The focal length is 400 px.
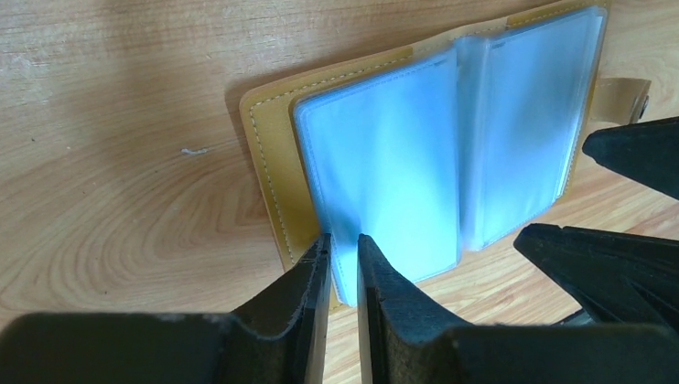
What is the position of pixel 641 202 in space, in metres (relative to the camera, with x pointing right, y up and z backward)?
(0.212, -0.007, -0.271)

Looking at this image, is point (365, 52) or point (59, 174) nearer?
point (59, 174)

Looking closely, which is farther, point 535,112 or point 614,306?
point 535,112

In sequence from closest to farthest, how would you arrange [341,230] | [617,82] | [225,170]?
[225,170] → [341,230] → [617,82]

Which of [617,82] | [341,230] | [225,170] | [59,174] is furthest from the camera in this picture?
[617,82]

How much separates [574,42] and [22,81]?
0.589 ft

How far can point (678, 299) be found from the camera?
10.7 cm

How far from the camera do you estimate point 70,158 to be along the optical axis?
0.104 m

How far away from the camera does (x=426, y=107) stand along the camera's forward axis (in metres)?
0.136

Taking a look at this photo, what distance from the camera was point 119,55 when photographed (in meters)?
0.098

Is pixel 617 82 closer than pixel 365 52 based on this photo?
No

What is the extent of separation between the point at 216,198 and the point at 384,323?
7.7 centimetres

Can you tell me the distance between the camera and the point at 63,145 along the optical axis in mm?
102

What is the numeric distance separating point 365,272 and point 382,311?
1.07 inches

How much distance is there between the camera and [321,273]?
105 mm

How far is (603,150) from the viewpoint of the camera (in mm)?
165

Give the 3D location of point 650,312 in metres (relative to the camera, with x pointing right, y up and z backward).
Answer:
(0.093, -0.036, -0.116)

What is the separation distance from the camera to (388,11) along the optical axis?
12.5 centimetres

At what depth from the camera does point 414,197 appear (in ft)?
0.496

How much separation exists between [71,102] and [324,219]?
8.1cm

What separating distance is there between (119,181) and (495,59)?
127mm

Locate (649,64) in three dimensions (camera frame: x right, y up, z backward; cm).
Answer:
(16.1, 6.6, -20.0)

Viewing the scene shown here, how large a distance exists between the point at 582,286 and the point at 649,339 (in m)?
0.119
